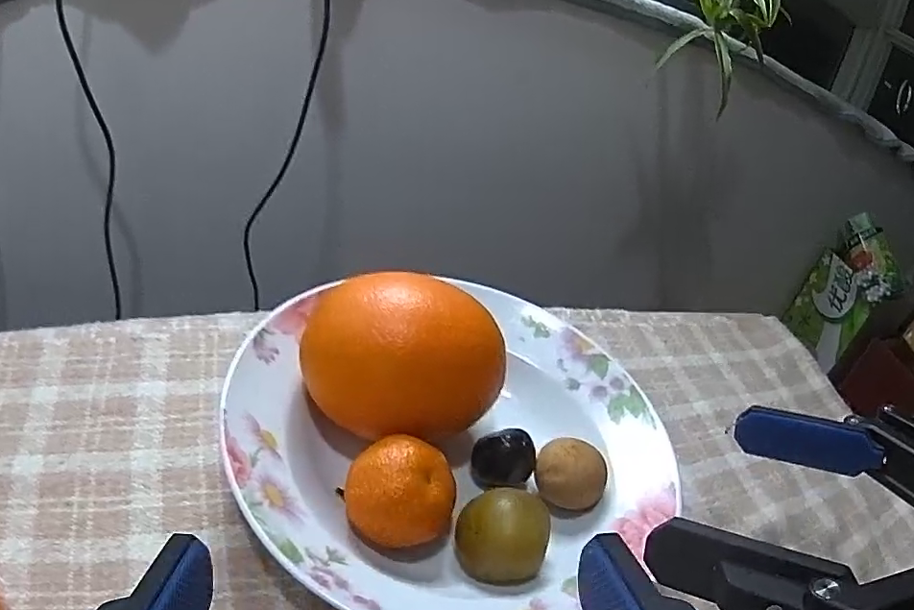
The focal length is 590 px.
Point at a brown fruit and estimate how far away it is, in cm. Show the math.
Position in the image: (568, 475)
Edge pixels: (564, 511), (578, 438)
Span in pixels = √((578 - 564)² + (511 - 438)²) = 74 px
True span ≈ 2.8 cm
Depth = focal length × true span / span in pixels = 590 × 2.8 / 74 = 22.3 cm
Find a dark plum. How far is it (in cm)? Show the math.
Position in the image: (501, 458)
Edge pixels: (470, 460), (534, 456)
Span in pixels = √((534 - 470)² + (460 - 456)²) = 64 px
True span ≈ 2.5 cm
Depth = focal length × true span / span in pixels = 590 × 2.5 / 64 = 23.0 cm
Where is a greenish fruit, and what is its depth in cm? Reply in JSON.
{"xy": [501, 537], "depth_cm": 18.3}
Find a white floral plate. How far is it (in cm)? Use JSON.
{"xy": [638, 439], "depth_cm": 23.3}
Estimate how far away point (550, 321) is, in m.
0.273
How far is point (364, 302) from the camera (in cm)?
20.0
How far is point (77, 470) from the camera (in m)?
0.199
